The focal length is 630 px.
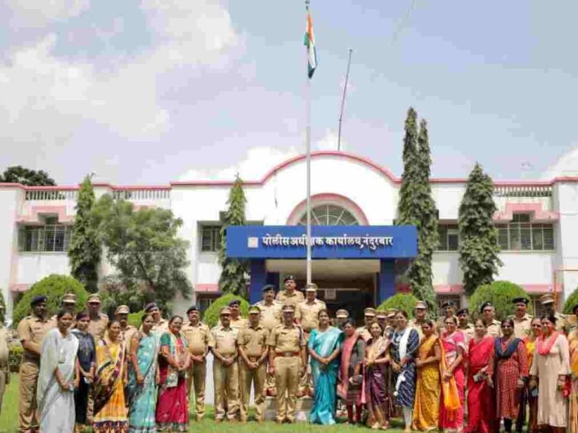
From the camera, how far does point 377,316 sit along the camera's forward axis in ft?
29.8

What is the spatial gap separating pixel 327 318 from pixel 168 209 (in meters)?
16.0

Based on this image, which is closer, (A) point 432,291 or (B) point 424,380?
(B) point 424,380

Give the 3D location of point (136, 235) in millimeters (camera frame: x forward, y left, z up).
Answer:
(22188, 5302, -669)

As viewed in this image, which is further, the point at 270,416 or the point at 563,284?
the point at 563,284

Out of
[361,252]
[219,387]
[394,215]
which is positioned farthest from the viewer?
[394,215]

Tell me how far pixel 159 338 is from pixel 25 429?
1758 mm

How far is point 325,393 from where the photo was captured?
861 cm

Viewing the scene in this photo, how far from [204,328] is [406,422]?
9.88 ft

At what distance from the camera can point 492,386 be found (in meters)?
7.66

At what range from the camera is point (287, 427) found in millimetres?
8159

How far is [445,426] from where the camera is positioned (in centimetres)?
772

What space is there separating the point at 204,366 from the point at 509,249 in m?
17.4

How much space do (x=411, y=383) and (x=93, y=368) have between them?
388cm

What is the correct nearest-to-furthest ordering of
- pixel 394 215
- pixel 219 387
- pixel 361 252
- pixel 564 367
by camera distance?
pixel 564 367, pixel 219 387, pixel 361 252, pixel 394 215

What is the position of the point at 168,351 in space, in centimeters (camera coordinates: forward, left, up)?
(790, 150, -168)

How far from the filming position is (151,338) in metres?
7.66

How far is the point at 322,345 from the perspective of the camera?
8773mm

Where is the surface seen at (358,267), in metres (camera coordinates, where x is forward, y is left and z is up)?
(22.28, -2.46, -1.82)

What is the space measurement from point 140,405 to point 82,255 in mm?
17369

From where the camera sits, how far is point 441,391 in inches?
310

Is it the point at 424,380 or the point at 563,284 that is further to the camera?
the point at 563,284

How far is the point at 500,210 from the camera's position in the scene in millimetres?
23452
